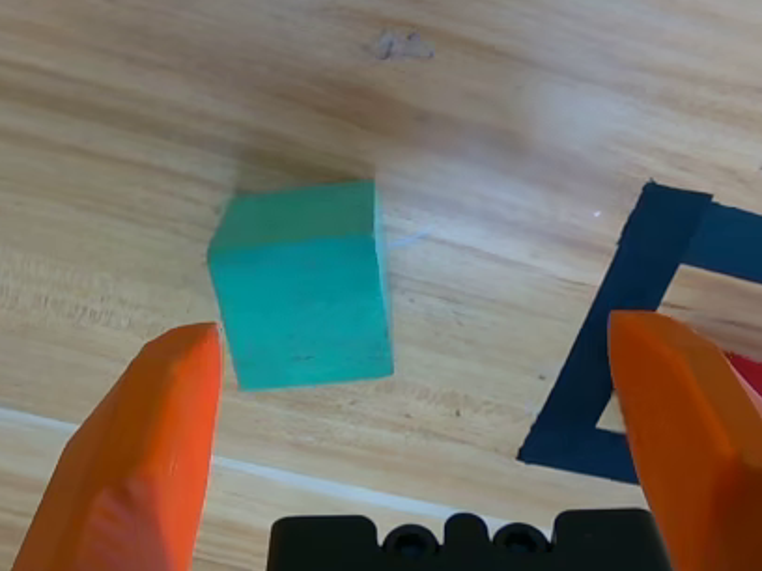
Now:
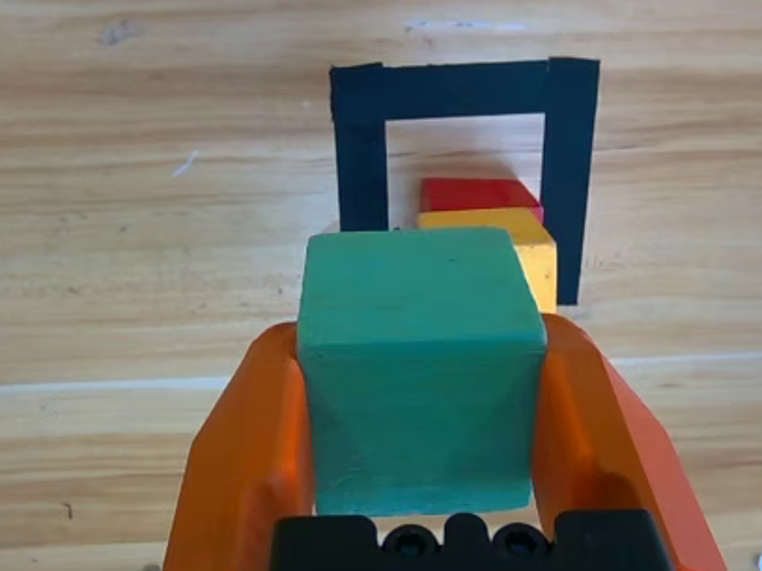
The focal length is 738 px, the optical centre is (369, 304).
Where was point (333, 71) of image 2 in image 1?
[648, 186]
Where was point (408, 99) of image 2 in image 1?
[720, 248]
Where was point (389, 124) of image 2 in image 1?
[683, 268]
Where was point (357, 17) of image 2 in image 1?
[712, 132]
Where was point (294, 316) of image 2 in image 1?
[459, 444]
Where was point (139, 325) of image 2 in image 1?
[264, 402]
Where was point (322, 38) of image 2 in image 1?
[655, 142]
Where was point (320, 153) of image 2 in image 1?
[583, 276]
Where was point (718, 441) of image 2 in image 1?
out of view
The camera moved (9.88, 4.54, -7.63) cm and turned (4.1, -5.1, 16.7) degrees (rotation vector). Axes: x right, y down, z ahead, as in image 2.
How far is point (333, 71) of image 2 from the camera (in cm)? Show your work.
Match in image 1: (648, 186)
Lens distortion: small
Corrected for the turn = (648, 186) rotated by (-4.1, 5.1, -16.7) degrees = (681, 149)
Shift in x = 681 − 333 = 348 px
Pixels from centre = 681 − 369 = 312 px
Depth = (focal length × move right − pixels from centre × move ahead) / shift = (738 × 9.88 − 312 × (-7.63)) / 348 = (7291.44 − (-2380.56)) / 348 = 9672 / 348 = 27.8 cm
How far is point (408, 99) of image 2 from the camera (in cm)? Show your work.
Match in image 1: (720, 248)
Lens distortion: small
Corrected for the turn = (720, 248) rotated by (-4.1, 5.1, -16.7) degrees = (775, 187)
Shift in x = 775 − 408 = 367 px
Pixels from centre = 775 − 369 = 406 px
Depth = (focal length × move right − pixels from centre × move ahead) / shift = (738 × 9.88 − 406 × (-7.63)) / 367 = (7291.44 − (-3097.78)) / 367 = 10389.22 / 367 = 28.3 cm
